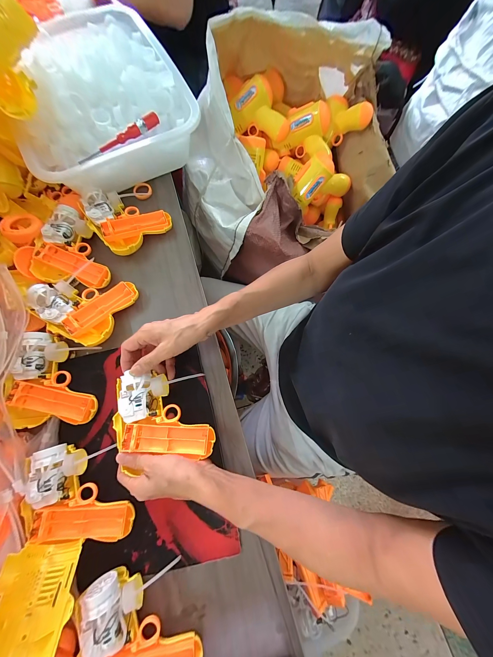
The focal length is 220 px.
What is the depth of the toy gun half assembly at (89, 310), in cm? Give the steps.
Endpoints: (26, 298), (138, 297)
True size ~ 18.5 cm
Size in the image = sqrt((138 - 26)**2 + (298 - 297)**2) = 112 px
Depth = focal length * true size / size in the image = 220 * 18.5 / 112 = 36.3 cm
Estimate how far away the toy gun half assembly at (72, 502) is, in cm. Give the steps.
Endpoints: (19, 507), (134, 507)
True size ~ 15.4 cm
Size in the image = 134 - 19 = 115 px
Depth = focal length * true size / size in the image = 220 * 15.4 / 115 = 29.5 cm
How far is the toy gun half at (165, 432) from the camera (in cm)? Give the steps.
Endpoints: (113, 427), (213, 428)
True size ~ 13.8 cm
Size in the image = sqrt((213 - 113)**2 + (428 - 427)**2) = 100 px
Depth = focal length * true size / size in the image = 220 * 13.8 / 100 = 30.4 cm
